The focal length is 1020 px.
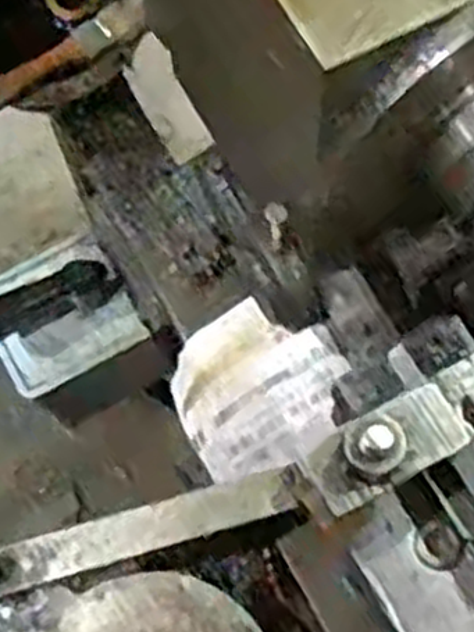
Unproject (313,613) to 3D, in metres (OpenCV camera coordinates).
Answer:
(0.031, 0.120, 0.409)

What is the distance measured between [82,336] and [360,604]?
328mm

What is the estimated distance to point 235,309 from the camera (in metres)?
0.597

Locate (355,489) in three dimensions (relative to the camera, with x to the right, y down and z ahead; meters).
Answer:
(0.039, 0.058, 0.339)

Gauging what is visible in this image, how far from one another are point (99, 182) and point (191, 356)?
143mm

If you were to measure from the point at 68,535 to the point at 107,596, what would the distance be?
28 millimetres

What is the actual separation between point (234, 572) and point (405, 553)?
0.085m

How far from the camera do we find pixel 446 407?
35.2 cm

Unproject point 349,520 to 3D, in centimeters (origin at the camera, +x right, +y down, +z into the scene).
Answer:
(4.6, 8.3, 41.2)

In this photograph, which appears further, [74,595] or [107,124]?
[107,124]

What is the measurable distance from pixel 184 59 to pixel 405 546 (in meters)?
0.292

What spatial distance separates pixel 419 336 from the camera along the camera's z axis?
457 mm

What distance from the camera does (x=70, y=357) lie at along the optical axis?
0.671 m

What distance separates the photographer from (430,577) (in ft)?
1.213

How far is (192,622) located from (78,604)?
45mm

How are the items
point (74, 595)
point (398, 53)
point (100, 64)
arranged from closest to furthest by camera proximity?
1. point (398, 53)
2. point (74, 595)
3. point (100, 64)

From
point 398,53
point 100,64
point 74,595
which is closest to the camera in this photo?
point 398,53

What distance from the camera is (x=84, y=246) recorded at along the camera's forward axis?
687 millimetres

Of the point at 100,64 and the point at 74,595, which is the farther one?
the point at 100,64

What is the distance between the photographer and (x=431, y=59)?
1.116 ft

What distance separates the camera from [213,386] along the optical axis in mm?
610

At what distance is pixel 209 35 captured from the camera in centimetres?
52.8
